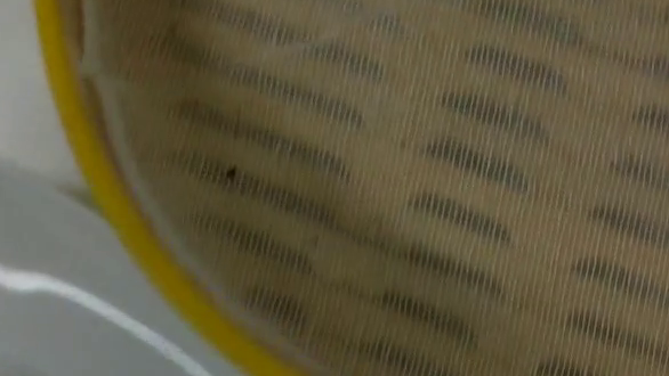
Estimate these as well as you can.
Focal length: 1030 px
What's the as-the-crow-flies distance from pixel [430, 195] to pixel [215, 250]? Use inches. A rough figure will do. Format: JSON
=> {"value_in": 2}
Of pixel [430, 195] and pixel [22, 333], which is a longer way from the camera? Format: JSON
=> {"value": "pixel [22, 333]"}
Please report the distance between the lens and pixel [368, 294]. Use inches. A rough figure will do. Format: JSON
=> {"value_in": 11}
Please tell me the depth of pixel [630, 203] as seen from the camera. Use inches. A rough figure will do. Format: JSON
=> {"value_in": 10}
